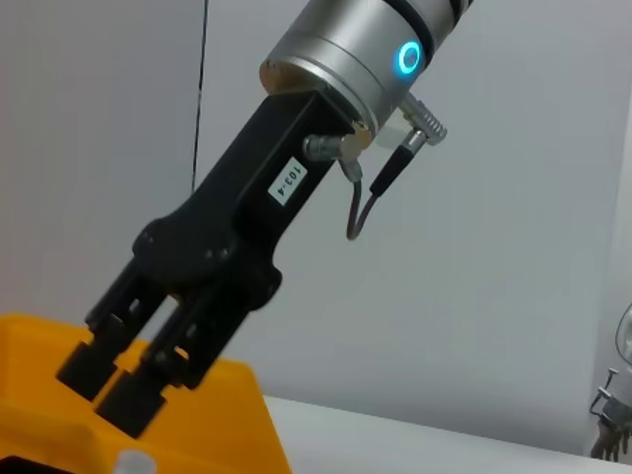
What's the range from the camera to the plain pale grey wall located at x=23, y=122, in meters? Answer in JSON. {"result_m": 0.587}
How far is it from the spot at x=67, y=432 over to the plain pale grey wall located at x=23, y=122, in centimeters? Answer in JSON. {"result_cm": 28.9}
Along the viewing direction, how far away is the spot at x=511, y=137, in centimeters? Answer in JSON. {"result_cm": 78.8}
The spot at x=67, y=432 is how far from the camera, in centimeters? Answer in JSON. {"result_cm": 36.8}
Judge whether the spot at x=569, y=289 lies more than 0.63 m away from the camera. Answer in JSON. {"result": true}
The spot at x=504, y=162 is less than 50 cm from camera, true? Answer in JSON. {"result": false}
